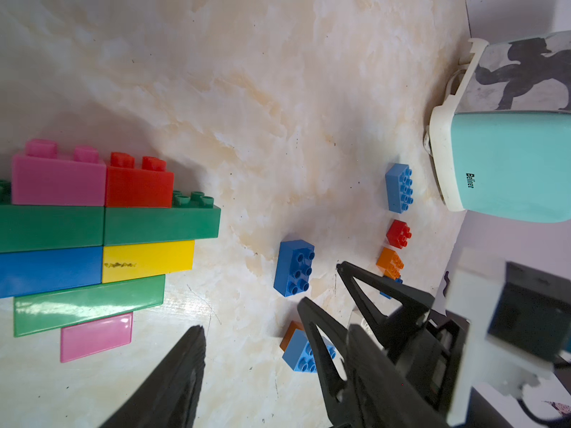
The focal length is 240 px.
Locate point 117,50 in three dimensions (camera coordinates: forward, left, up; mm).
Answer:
(121, 91, 83)

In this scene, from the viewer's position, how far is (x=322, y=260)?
29.4 cm

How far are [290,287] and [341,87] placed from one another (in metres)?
0.196

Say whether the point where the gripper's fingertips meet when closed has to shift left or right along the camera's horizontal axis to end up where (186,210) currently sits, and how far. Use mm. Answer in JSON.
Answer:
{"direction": "left", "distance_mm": 54}

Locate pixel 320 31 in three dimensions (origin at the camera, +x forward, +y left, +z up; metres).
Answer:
(0.209, -0.031, 0.152)

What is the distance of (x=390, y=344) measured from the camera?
22.9cm

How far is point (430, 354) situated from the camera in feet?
0.554

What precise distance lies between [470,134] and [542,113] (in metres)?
0.072

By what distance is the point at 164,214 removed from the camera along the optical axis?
13.1cm

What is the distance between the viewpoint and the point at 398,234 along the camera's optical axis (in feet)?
1.270

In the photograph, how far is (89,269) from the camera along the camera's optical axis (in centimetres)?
11.4

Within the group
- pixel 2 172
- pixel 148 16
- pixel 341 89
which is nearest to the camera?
pixel 2 172

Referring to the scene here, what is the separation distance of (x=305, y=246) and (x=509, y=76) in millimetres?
410

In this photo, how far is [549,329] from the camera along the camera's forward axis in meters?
0.115

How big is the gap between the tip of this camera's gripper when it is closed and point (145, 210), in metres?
0.090

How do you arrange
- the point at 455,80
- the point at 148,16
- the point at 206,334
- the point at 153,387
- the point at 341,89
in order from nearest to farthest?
the point at 153,387 < the point at 148,16 < the point at 206,334 < the point at 341,89 < the point at 455,80

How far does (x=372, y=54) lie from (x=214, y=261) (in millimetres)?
264

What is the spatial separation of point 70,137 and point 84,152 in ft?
0.079

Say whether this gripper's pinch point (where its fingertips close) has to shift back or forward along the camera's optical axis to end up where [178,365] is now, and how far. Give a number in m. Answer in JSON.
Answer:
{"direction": "back", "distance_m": 0.024}

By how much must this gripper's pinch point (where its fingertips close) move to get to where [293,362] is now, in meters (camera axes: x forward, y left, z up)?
(0.148, -0.013, -0.092)

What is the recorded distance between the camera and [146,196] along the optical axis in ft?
0.404

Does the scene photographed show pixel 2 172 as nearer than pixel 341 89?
Yes

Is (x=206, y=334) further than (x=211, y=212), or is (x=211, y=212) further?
(x=206, y=334)

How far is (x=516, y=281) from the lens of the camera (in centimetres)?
12.2

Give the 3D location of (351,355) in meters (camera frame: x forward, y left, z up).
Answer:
(0.093, -0.024, -0.049)

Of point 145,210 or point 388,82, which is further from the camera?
point 388,82

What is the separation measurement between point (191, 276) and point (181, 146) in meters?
0.093
